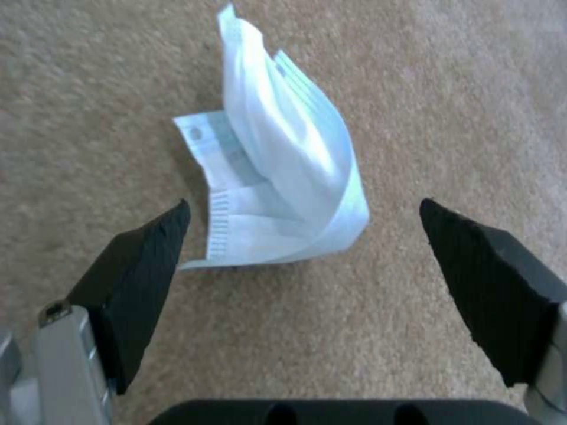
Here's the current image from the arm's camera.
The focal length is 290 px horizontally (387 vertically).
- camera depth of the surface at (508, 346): 0.081 meters
